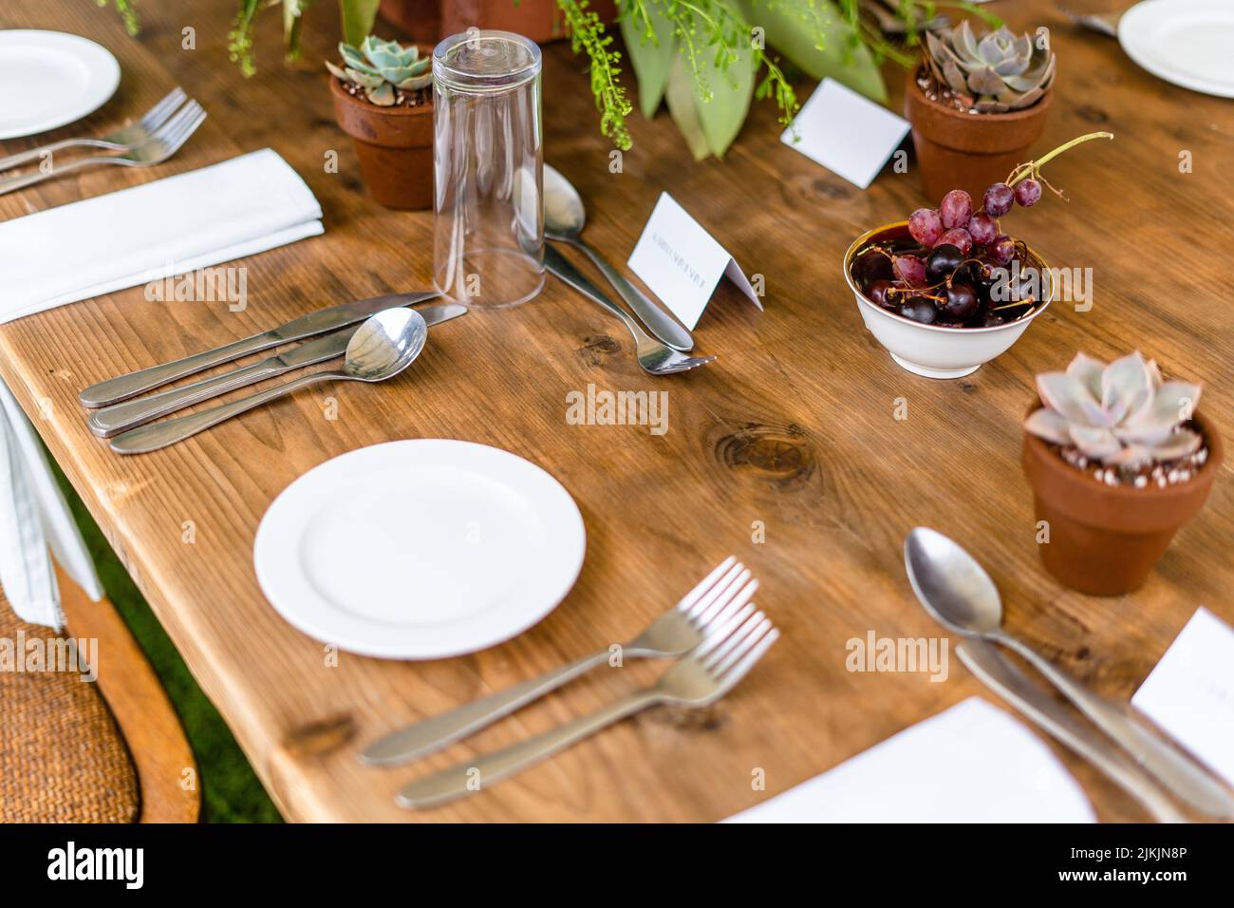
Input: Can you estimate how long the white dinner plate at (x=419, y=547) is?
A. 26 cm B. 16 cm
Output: B. 16 cm
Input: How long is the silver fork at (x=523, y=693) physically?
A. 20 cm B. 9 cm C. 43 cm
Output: A. 20 cm
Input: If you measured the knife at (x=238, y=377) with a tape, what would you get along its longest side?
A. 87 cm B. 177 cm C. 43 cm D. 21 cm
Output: D. 21 cm
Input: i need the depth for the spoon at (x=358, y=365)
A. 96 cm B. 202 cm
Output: A. 96 cm
